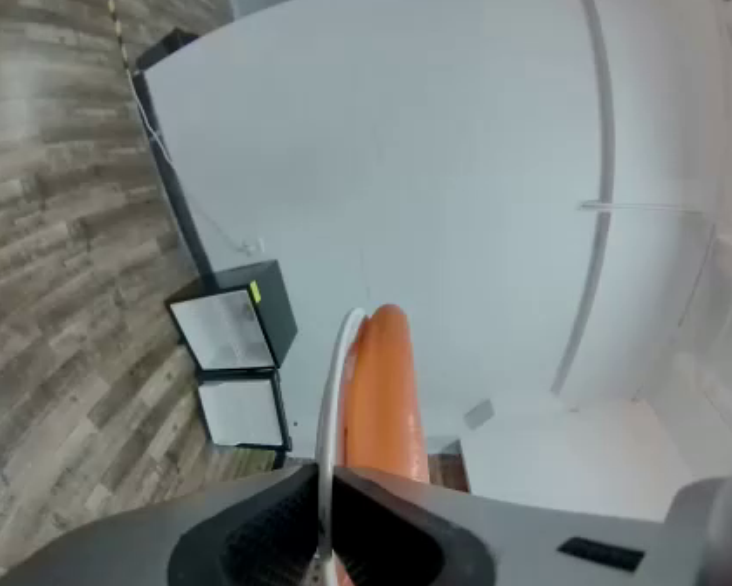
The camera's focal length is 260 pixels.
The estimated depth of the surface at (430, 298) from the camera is 134.4cm.
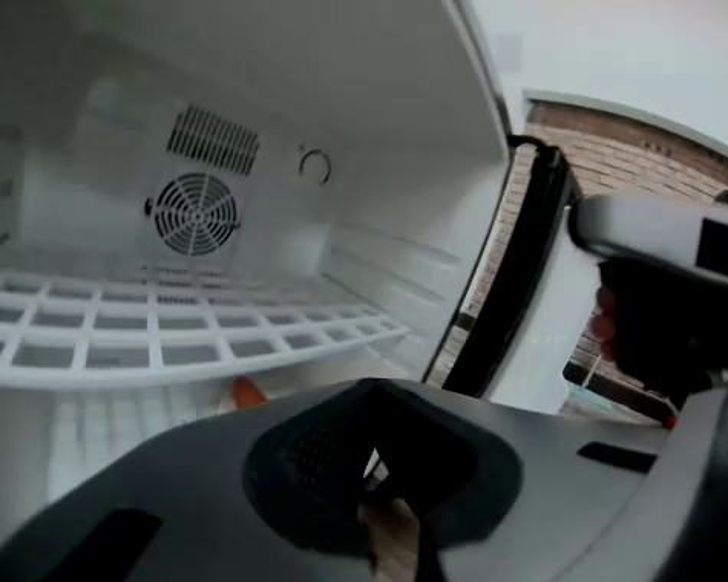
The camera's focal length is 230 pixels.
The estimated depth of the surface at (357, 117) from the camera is 18.9cm.
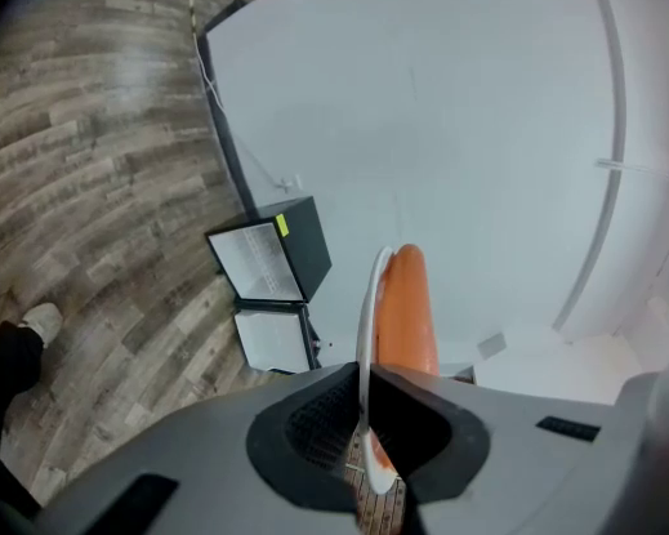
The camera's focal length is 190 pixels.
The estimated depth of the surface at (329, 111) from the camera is 72.3cm.
